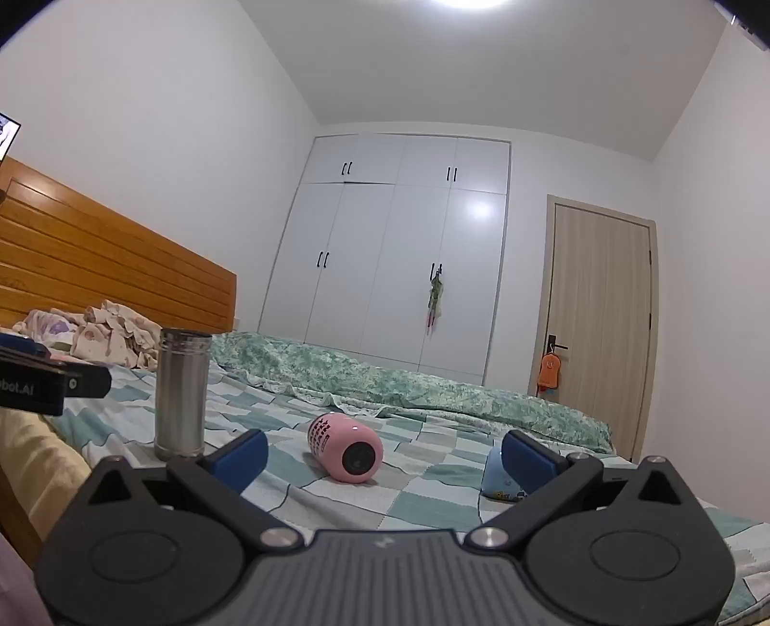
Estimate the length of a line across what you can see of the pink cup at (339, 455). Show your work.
Real size ≈ 7.5 cm
Edges: (330, 474), (357, 422)
Size in pixels = √((357 - 330)² + (474 - 422)²) = 59 px
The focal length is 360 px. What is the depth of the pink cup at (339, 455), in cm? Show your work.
Distance = focal length · real size / size in pixels = 360 · 7.5 / 59 = 45.8 cm
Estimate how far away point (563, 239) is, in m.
2.231
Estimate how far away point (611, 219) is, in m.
2.157
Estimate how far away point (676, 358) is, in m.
1.730
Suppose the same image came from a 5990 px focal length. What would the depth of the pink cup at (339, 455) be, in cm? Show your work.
Distance = focal length · real size / size in pixels = 5990 · 7.5 / 59 = 761.4 cm
